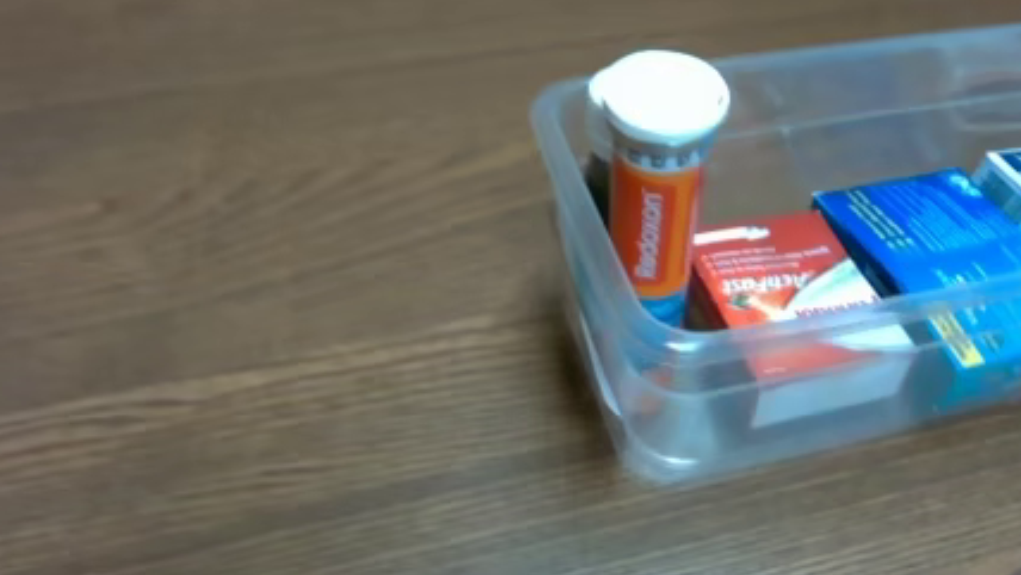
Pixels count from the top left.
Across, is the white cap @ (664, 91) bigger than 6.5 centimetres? No
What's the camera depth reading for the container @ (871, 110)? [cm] 33.1 centimetres
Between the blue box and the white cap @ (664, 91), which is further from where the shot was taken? The blue box
